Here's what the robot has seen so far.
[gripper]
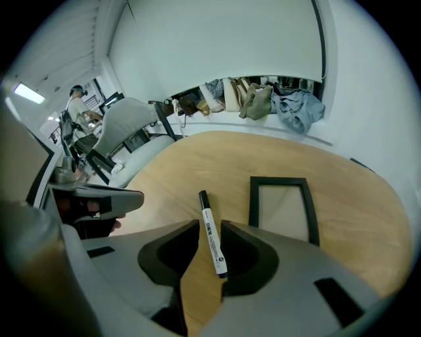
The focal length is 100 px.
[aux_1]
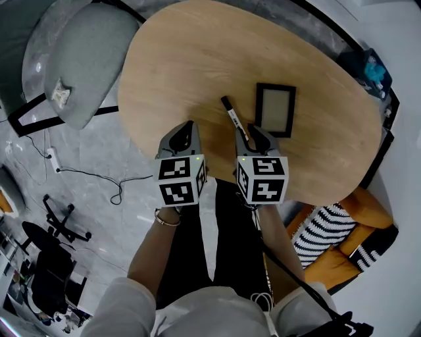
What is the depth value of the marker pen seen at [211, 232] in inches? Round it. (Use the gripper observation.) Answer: 5 in
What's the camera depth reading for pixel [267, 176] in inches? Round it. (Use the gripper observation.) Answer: 8 in
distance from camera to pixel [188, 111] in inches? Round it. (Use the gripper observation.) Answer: 36 in
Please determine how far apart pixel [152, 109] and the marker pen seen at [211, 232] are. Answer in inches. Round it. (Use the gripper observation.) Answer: 28 in
